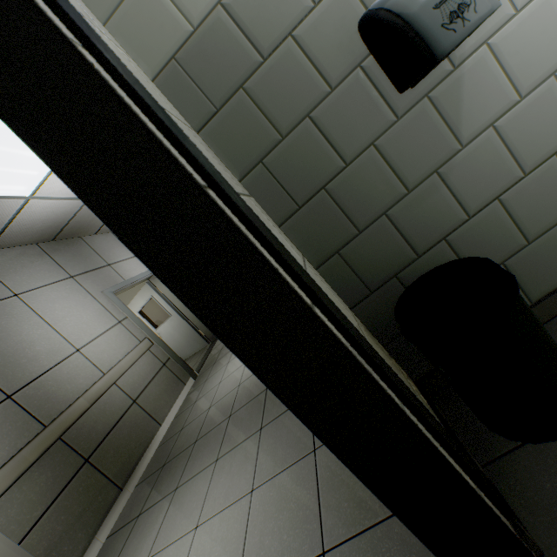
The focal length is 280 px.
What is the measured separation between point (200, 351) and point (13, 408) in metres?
4.26

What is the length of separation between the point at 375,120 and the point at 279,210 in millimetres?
506

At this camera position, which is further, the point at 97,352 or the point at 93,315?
the point at 93,315

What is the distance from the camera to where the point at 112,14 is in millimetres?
1044

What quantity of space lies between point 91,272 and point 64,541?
3.61m

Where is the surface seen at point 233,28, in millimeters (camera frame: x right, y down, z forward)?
(-167, -930, 1035)

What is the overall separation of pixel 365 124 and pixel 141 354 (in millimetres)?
4481

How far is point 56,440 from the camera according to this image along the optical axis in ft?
9.12

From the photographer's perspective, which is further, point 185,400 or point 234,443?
point 185,400

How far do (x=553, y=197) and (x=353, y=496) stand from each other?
1.52m

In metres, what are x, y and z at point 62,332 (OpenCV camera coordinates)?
(-2.83, 0.70, 3.65)

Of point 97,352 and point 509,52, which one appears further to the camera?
point 97,352

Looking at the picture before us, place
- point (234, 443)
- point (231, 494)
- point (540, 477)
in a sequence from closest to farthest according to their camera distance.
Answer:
point (540, 477)
point (231, 494)
point (234, 443)

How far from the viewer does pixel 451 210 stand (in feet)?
3.80

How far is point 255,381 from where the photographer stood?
3.02 meters

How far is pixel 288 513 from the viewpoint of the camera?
4.64ft

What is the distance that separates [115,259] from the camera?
18.1ft

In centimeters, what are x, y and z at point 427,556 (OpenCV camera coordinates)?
(49, 91, 91)

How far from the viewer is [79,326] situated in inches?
154

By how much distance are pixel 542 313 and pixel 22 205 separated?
4.90 meters

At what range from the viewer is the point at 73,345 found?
364 centimetres

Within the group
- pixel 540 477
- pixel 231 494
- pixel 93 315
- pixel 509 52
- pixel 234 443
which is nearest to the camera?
pixel 540 477

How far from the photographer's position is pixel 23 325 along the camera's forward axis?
3.32 metres
